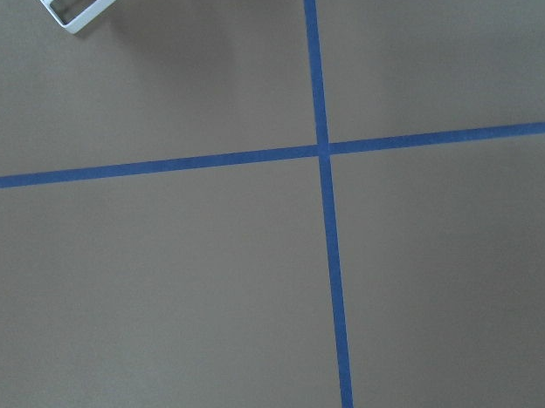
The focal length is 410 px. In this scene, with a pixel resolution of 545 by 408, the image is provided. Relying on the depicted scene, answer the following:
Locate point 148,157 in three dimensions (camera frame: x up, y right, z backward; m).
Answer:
(0.040, -0.107, -0.351)

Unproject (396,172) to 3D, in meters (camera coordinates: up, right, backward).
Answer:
(0.027, 0.106, -0.348)

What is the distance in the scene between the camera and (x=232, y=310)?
35.5cm

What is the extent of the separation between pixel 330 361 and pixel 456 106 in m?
0.244

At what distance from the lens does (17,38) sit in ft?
1.146

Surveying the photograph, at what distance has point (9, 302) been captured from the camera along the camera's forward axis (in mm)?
358

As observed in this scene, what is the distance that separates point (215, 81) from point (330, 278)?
196 millimetres

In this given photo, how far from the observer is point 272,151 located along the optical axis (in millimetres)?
349

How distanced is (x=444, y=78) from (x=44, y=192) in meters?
0.358

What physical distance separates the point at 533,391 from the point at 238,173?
320mm

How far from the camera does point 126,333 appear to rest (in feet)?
1.172

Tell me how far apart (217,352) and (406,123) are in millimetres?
258

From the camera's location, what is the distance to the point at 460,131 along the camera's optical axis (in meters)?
0.345

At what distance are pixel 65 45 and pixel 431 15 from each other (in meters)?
0.313

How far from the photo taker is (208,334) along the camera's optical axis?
0.356 metres

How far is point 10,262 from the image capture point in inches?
14.05

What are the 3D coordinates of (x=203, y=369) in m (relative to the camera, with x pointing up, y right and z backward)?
(-0.146, -0.061, -0.357)

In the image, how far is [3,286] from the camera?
35.8 centimetres
